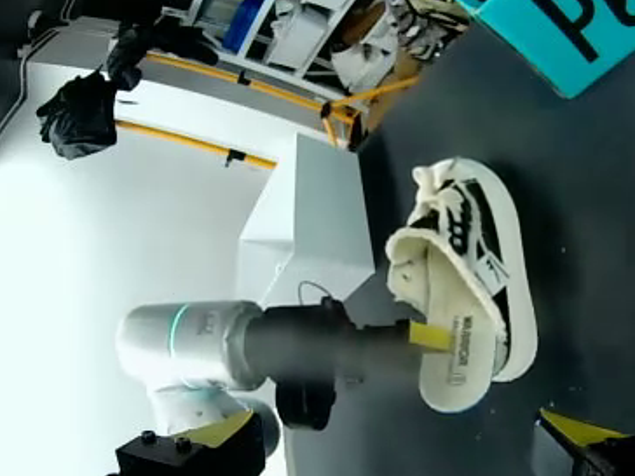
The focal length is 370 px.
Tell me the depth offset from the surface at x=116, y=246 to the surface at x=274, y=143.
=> roughly 0.62 metres
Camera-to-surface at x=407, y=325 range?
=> roughly 0.31 metres
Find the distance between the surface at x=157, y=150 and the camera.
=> roughly 1.93 metres
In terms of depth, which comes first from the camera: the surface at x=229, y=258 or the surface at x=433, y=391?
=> the surface at x=433, y=391
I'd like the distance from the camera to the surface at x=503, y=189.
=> roughly 0.35 metres
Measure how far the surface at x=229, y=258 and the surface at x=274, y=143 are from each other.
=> roughly 0.81 metres
